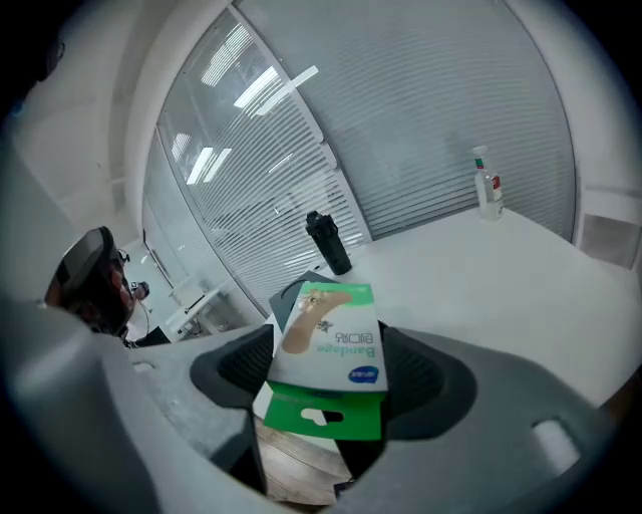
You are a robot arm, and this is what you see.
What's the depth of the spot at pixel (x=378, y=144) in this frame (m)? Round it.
It's about 0.44 m away.
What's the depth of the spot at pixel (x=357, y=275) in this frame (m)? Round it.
It's about 0.45 m away.
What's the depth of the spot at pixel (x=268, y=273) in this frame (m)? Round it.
It's about 0.99 m away.
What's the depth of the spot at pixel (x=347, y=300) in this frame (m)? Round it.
It's about 0.11 m away.
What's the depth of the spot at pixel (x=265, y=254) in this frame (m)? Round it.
It's about 0.90 m away.
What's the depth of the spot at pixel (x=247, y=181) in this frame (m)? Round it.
It's about 0.69 m away.
